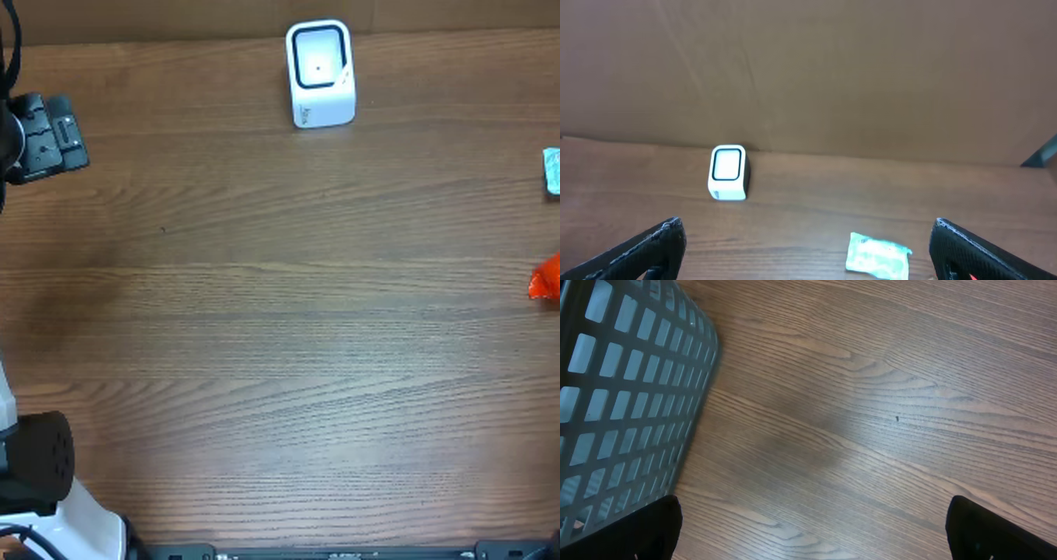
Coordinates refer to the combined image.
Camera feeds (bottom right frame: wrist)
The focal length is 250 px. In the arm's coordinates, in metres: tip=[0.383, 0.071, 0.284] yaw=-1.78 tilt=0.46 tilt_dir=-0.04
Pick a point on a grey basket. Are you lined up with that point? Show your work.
Grey basket: at (629, 396)
Where the gripper would land: (825, 441)
Gap right in the picture ≈ -0.175 m
Gap up in the picture ≈ 0.053 m
Picture right, in the arm's axes = (cos(yaw), sin(yaw)) = (cos(-1.78), sin(-1.78)) = (-0.208, -0.978)
Picture up, in the arm's axes = (-sin(yaw), cos(yaw)) = (0.978, -0.208)
Move = gap right * picture right + gap up * picture up = -0.175 * (-0.208, -0.978) + 0.053 * (0.978, -0.208) = (0.088, 0.160) m
New position = tip + move = (0.383, 0.071) + (0.088, 0.160) = (0.471, 0.231) m
Distance to move = sqrt(0.088^2 + 0.160^2) = 0.183 m
Lined up (within 0.02 m)? 0.183 >= 0.02, so no
